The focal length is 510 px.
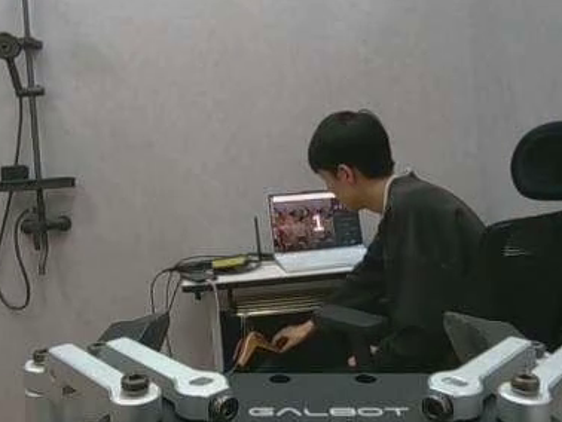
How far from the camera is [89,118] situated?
6.237ft

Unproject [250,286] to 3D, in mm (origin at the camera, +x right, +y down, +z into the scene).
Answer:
(-93, 232, 1619)

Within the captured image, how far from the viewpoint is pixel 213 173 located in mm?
1953

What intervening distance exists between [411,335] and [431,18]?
1417 mm

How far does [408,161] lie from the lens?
6.616ft

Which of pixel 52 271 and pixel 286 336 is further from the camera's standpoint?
pixel 52 271

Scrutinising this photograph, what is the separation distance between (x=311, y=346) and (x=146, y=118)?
3.365ft

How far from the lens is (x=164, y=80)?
6.291 ft

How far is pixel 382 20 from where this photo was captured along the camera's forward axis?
6.532 ft

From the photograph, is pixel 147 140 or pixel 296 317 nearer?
pixel 296 317

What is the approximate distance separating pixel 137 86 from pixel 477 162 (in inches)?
54.15

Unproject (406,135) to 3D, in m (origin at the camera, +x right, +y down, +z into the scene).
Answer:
(0.502, -0.301, 2.023)

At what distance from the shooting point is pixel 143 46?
1.902 m

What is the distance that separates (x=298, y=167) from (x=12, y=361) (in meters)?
1.291

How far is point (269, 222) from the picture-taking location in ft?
6.494

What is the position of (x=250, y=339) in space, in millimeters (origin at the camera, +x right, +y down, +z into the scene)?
(-92, 395, 1602)

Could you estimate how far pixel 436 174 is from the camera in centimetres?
203.6

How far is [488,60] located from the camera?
6.303 ft

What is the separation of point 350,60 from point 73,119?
1.080m

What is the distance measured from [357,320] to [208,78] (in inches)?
45.21

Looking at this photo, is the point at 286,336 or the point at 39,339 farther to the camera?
the point at 39,339
